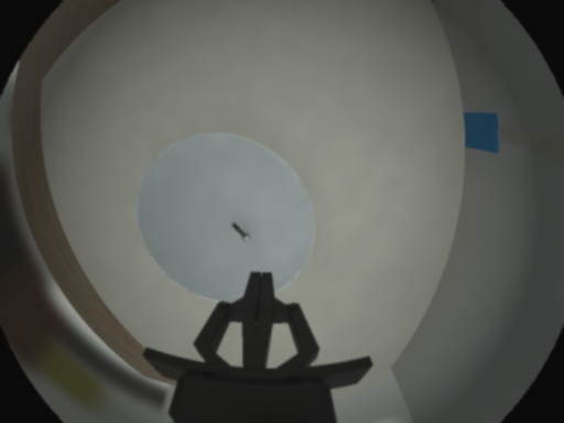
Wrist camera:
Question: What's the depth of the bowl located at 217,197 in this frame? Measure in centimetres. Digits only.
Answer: 21.0

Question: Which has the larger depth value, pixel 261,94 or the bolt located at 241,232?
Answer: bolt located at 241,232

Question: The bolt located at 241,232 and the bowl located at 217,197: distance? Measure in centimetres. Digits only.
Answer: 5.0

